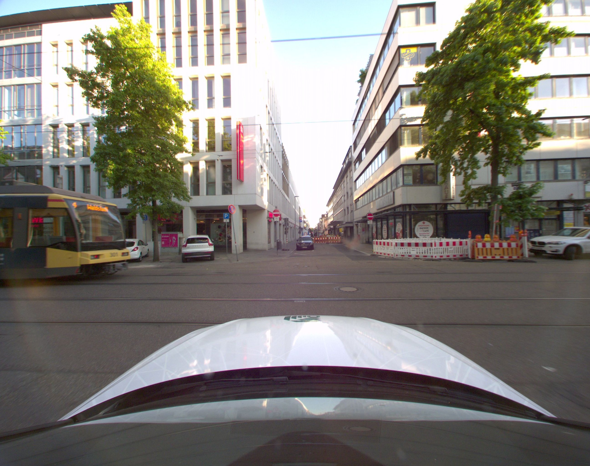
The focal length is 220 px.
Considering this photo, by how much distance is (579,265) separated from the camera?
948 centimetres

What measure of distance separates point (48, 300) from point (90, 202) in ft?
11.8

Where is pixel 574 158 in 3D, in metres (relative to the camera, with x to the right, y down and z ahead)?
(20.45, -5.40, 16.39)

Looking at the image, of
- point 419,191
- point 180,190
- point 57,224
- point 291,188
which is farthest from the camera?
point 291,188

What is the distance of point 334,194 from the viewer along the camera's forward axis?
224 ft

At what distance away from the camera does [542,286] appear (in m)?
5.93

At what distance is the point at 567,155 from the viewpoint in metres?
16.3

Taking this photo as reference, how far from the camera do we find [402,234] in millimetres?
18071

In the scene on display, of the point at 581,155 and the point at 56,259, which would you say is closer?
the point at 56,259

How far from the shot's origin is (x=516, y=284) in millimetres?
6118

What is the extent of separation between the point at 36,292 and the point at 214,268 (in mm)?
5521

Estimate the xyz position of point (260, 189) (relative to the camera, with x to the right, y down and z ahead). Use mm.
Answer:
(-3389, -3736, 19622)

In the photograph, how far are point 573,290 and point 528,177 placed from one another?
55.4 ft

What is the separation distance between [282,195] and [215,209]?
14.0m

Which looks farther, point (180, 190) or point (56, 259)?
point (180, 190)

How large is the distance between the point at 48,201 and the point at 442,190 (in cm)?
2142

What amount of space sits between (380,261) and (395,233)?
28.3 ft

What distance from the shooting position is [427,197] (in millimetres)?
16861

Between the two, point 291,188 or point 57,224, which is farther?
point 291,188

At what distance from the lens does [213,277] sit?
26.3ft

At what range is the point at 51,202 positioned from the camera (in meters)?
7.13

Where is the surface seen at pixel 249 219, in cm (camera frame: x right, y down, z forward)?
(-475, -117, 2096)

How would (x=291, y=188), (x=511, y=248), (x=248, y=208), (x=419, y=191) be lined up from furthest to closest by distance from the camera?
(x=291, y=188) > (x=248, y=208) > (x=419, y=191) > (x=511, y=248)
